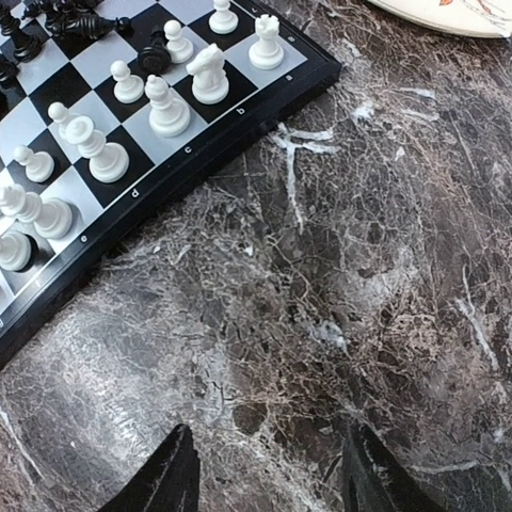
(1) Fingertips to the black pawn at (x=155, y=59): how far? Give it in cm.
Solution: 17.3 centimeters
(2) Fingertips to the white pawn at (x=128, y=88): how far? Give it in cm.
Solution: 16.6 centimeters
(3) Fingertips to the board at (x=69, y=74): how far? Give it in cm.
Solution: 20.5 centimeters
